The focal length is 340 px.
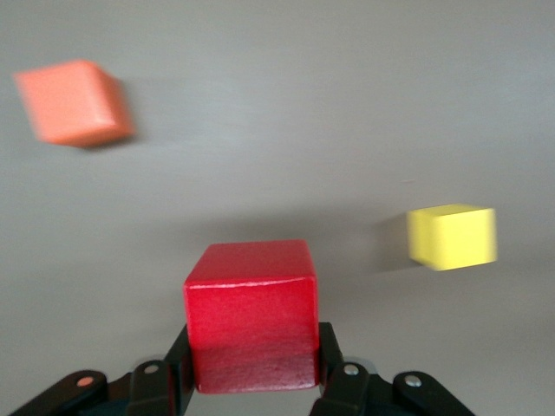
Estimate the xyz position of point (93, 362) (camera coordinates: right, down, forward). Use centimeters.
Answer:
(-17.4, 14.1, 31.0)

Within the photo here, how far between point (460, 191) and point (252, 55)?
234mm

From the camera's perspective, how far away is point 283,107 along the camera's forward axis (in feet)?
0.979

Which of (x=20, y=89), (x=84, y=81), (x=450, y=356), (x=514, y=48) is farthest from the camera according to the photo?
(x=450, y=356)

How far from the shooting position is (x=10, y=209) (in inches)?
11.17

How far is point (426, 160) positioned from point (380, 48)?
111mm

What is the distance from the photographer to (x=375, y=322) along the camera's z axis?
0.337 meters

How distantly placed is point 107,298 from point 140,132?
6.02 inches

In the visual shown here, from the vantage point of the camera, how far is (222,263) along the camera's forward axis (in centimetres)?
14.6

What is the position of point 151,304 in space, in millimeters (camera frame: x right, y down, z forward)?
(-119, 86, 309)

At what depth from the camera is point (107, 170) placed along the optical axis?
0.946ft

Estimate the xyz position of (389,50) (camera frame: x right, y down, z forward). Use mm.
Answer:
(99, -146, 302)

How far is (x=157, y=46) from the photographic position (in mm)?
280

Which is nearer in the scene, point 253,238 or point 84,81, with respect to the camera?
point 84,81

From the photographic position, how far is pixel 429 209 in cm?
32.2

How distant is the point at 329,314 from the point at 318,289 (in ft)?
0.092

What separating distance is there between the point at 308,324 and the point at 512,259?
31.6 centimetres

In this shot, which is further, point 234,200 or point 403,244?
point 403,244

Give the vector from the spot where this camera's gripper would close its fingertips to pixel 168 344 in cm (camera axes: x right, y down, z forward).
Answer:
(-9.5, 6.3, 15.1)

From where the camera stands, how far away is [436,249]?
29.3 centimetres

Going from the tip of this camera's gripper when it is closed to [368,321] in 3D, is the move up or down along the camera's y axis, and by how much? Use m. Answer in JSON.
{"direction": "down", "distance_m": 0.048}

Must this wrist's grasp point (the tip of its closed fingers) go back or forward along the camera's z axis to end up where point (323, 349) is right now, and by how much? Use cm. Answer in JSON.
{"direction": "back", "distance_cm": 3.4}

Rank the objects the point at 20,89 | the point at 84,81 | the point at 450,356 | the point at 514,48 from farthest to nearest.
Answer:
the point at 450,356 → the point at 514,48 → the point at 20,89 → the point at 84,81

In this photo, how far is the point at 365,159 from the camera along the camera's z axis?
0.313 metres

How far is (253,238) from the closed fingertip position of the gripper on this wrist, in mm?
152

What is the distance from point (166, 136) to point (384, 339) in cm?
28.8

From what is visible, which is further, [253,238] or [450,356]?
[450,356]
